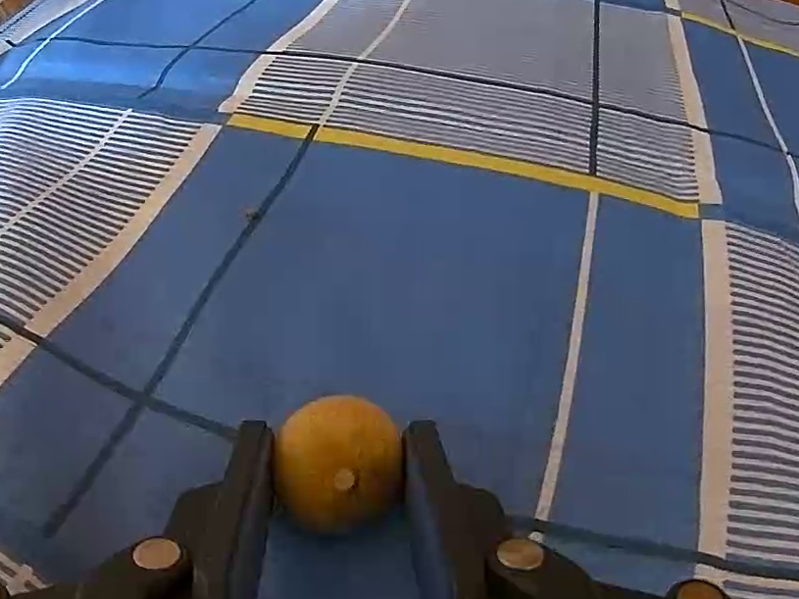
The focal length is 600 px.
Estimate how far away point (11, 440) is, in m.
0.130
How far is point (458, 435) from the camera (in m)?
0.126
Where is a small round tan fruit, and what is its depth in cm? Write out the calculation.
Location: (335, 450)
Opposite edges: (338, 395), (338, 531)
Size in pixels = 531 - 395 = 136 px
True size ≈ 2.6 cm
Distance = focal length × true size / size in pixels = 600 × 2.6 / 136 = 11.5 cm
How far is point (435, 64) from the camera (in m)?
0.229
